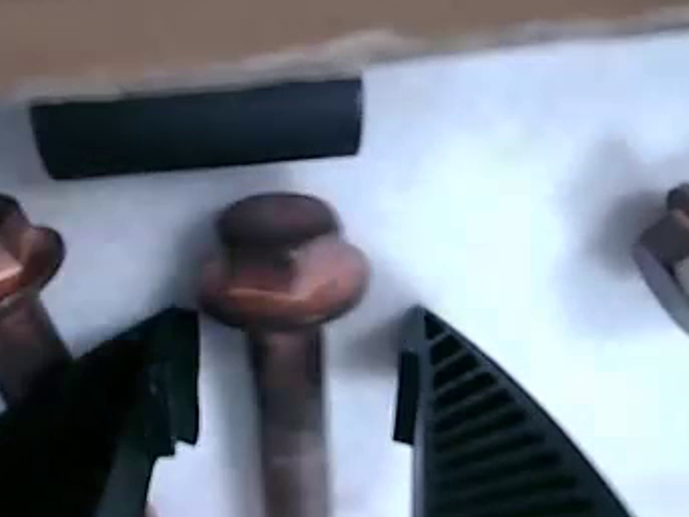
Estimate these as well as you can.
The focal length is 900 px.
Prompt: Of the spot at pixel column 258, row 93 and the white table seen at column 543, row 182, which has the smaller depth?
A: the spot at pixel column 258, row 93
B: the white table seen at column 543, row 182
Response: A: the spot at pixel column 258, row 93

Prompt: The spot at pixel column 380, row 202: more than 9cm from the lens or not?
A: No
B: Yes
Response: B: Yes

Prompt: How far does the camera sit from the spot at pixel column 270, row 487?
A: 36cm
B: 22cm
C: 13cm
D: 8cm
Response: C: 13cm

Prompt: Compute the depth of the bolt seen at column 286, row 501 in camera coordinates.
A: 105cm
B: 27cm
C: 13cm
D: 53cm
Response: C: 13cm

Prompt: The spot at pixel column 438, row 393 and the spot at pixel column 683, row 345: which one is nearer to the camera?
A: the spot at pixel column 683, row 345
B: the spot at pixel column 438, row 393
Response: B: the spot at pixel column 438, row 393

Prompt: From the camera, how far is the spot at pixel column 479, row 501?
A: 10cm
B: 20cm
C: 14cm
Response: A: 10cm

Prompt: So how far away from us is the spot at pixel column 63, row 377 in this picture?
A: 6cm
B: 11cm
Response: B: 11cm

